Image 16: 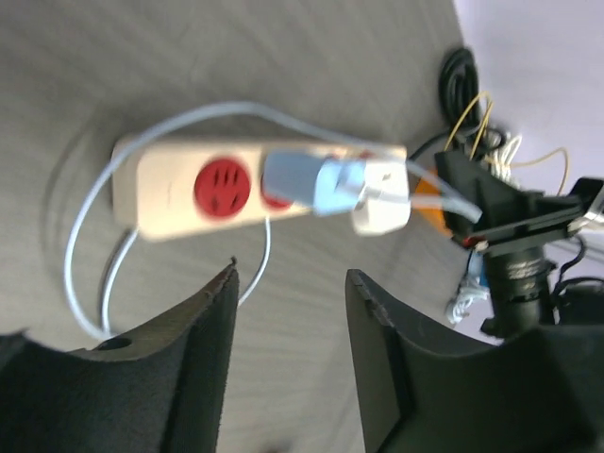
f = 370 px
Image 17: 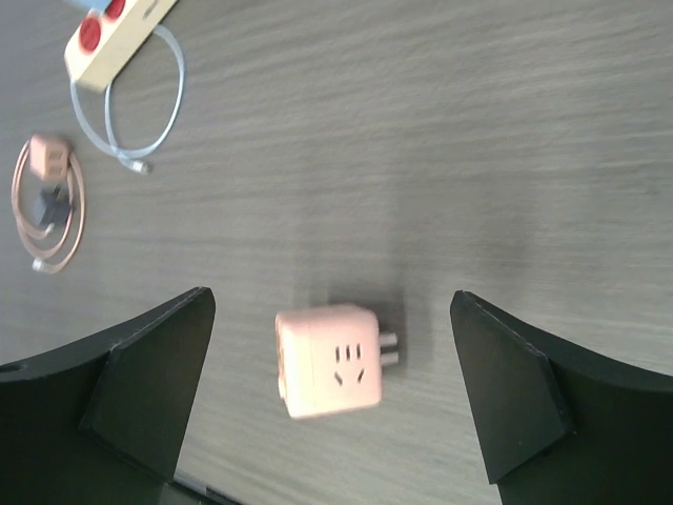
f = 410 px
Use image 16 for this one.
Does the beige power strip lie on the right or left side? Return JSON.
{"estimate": "left"}
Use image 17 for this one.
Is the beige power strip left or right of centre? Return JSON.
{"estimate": "left"}
